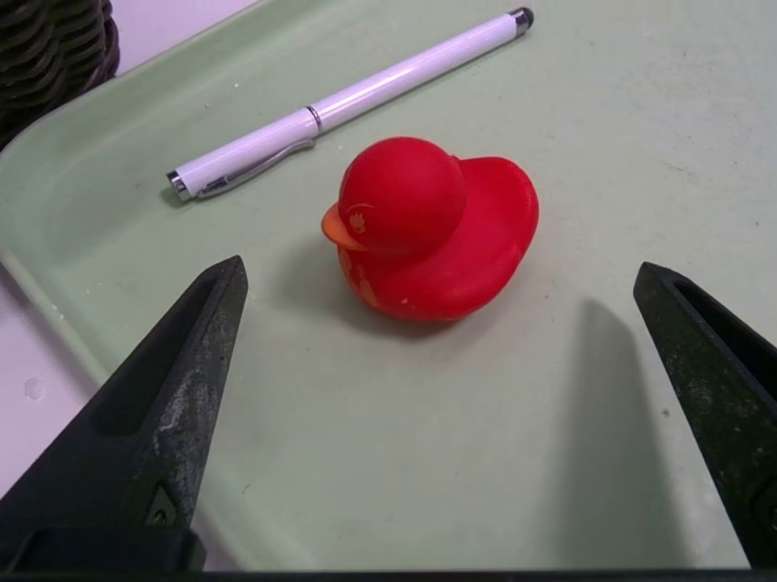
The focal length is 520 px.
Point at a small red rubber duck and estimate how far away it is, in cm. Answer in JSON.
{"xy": [430, 223], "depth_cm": 10.9}
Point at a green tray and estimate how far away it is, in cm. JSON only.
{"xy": [473, 443], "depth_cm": 11.9}
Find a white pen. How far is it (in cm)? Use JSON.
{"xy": [232, 164], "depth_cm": 15.3}
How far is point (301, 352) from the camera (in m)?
0.130
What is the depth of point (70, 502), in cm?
6.4
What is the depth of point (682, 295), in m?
0.104
